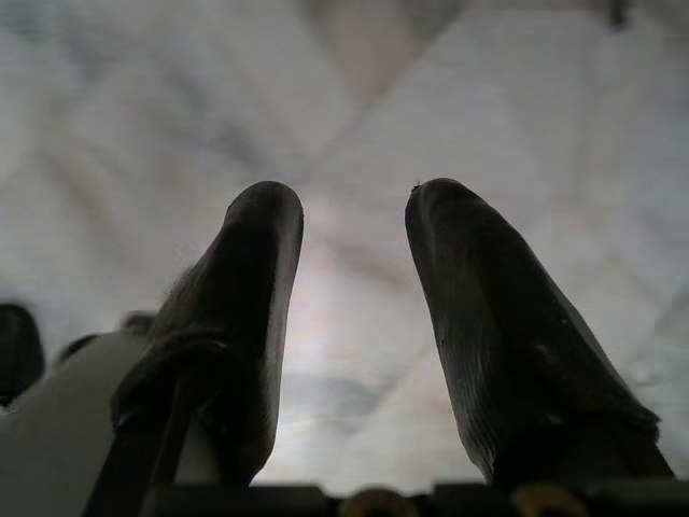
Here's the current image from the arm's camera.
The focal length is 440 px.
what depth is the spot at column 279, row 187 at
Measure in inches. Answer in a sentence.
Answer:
The image puts the spot at column 279, row 187 at a depth of 3.7 in.
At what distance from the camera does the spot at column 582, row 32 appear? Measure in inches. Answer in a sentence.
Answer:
The spot at column 582, row 32 sits 30.1 in from the camera.
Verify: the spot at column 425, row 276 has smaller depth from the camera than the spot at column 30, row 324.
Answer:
yes
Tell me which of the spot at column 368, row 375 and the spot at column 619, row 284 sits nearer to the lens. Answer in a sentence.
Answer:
Weighing the spot at column 368, row 375 against the spot at column 619, row 284 for camera distance, the nearer is the spot at column 368, row 375.
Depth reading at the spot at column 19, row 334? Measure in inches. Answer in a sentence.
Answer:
In this image, the depth of the spot at column 19, row 334 is roughly 21.6 in.
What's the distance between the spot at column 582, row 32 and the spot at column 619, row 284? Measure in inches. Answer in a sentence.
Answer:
The distance separating the spot at column 582, row 32 and the spot at column 619, row 284 is roughly 17.4 in.
